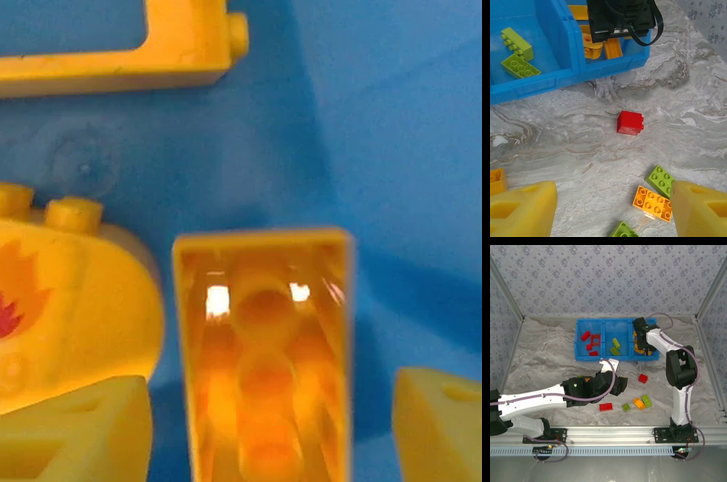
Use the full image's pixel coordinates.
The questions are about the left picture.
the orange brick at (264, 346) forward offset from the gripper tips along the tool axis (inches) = 0.9
